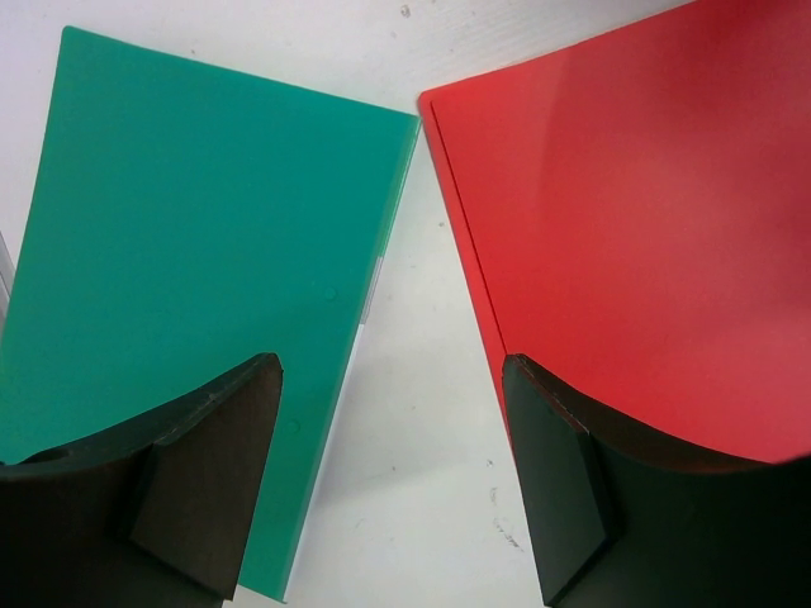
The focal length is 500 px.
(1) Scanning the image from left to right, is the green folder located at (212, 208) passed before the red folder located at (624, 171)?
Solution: Yes.
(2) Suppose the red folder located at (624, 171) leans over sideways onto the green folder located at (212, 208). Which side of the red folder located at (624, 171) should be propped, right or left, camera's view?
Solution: Left.
